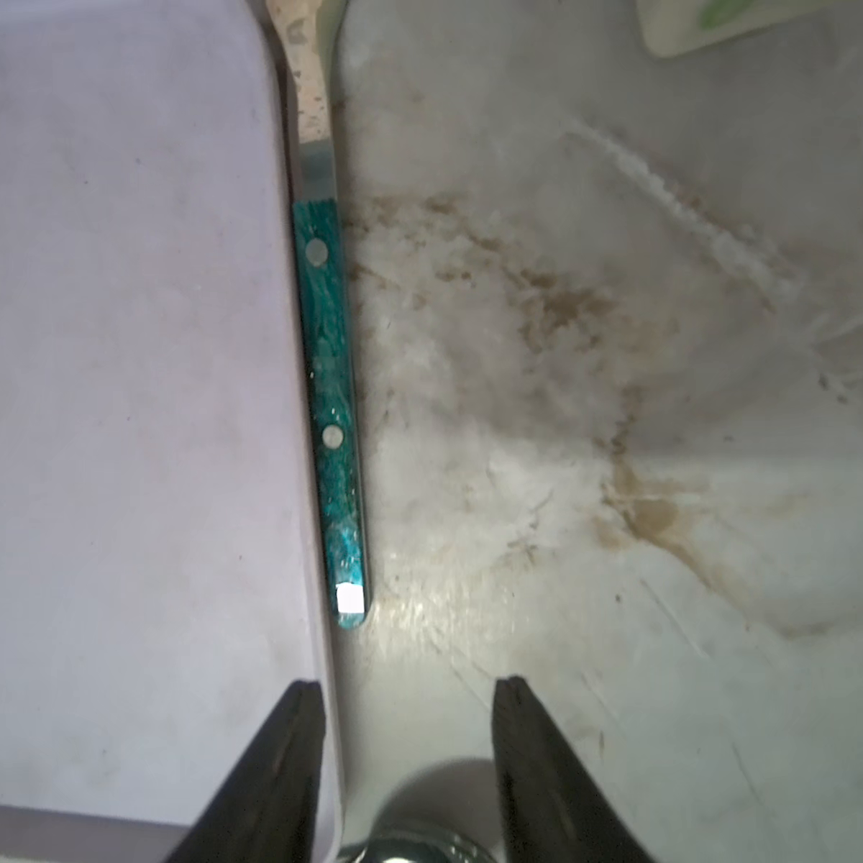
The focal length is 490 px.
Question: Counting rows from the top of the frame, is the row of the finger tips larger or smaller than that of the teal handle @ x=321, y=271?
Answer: The row number is larger for the finger tips.

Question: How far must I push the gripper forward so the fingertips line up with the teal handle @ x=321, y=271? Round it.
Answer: Close to 7 centimeters.

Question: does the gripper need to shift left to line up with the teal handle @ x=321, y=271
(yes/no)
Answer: yes

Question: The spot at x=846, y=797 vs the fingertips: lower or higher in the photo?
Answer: The spot at x=846, y=797 is lower in the photo.

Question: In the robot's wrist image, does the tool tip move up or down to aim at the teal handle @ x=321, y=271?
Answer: Up, in the camera frame.

